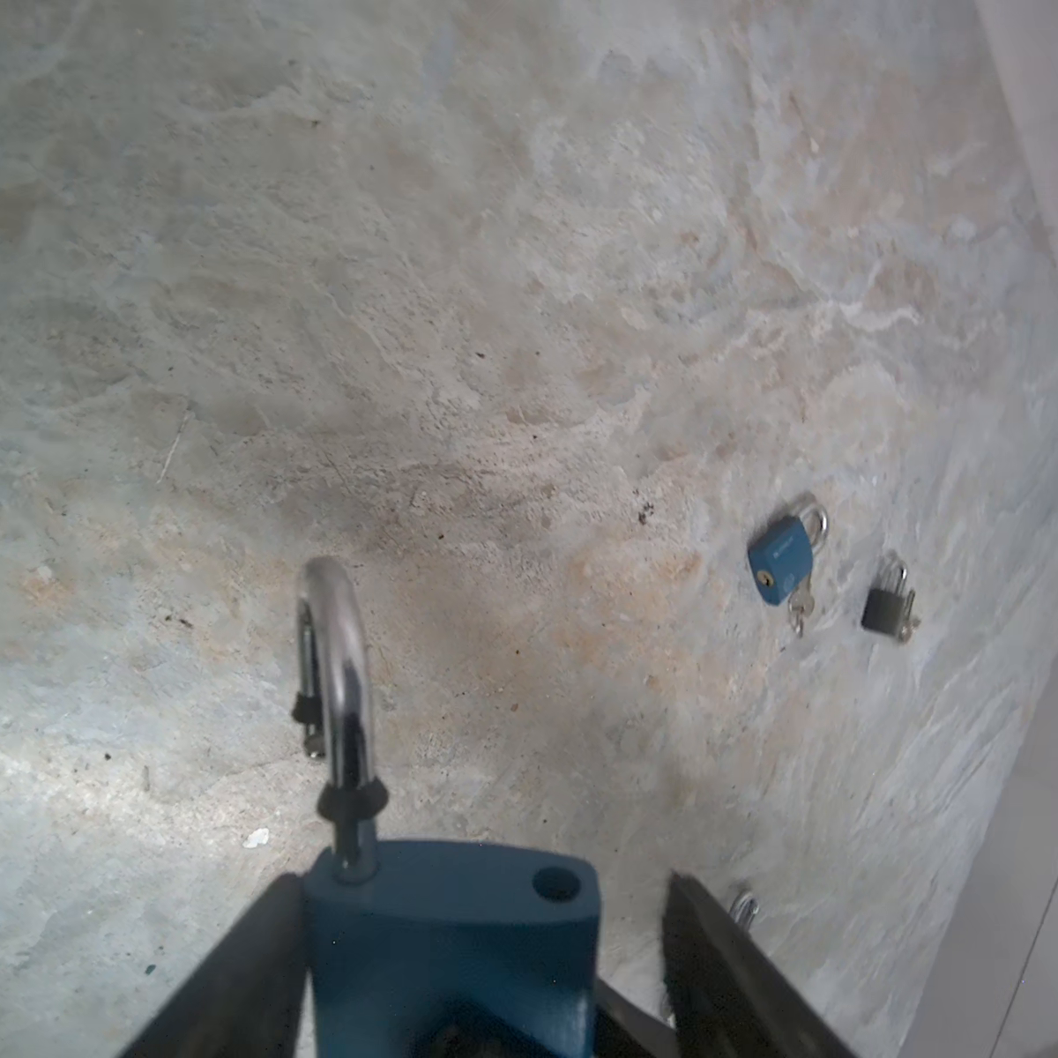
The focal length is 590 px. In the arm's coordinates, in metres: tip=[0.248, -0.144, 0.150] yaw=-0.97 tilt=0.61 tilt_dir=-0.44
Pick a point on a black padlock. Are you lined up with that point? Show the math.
Black padlock: at (888, 614)
Spot straight below the gripper: (480, 906)
Error right in the picture ~ 0.405 m
Error up in the picture ~ -0.039 m (measured in the arm's xy plane; from this camera angle, the point appears above the landing spot)
Picture right, in the arm's axes = (cos(yaw), sin(yaw)) = (cos(-0.97), sin(-0.97)) = (0.565, -0.825)
Picture up, in the arm's axes = (-sin(yaw), cos(yaw)) = (0.825, 0.565)
Move = error right * picture right + error up * picture up = 0.405 * (0.565, -0.825) + (-0.039) * (0.825, 0.565) = (0.197, -0.356) m
Goal = tip + move = (0.248, -0.144) + (0.197, -0.356) = (0.445, -0.500) m
Length of the move = sqrt(0.197**2 + (-0.356)**2) = 0.407 m
Lined up (within 0.02 m)? 0.407 >= 0.02, so no
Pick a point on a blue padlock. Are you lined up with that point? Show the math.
Blue padlock: at (782, 553)
Spot straight below the gripper: (480, 906)
Error right in the picture ~ 0.274 m
Error up in the picture ~ 0.013 m
Picture right, in the arm's axes = (cos(yaw), sin(yaw)) = (cos(-0.97), sin(-0.97)) = (0.565, -0.825)
Picture up, in the arm's axes = (-sin(yaw), cos(yaw)) = (0.825, 0.565)
Move = error right * picture right + error up * picture up = 0.274 * (0.565, -0.825) + 0.013 * (0.825, 0.565) = (0.166, -0.219) m
Goal = tip + move = (0.248, -0.144) + (0.166, -0.219) = (0.414, -0.363) m
Length of the move = sqrt(0.166**2 + (-0.219)**2) = 0.275 m
Lined up (within 0.02 m)? 0.275 >= 0.02, so no
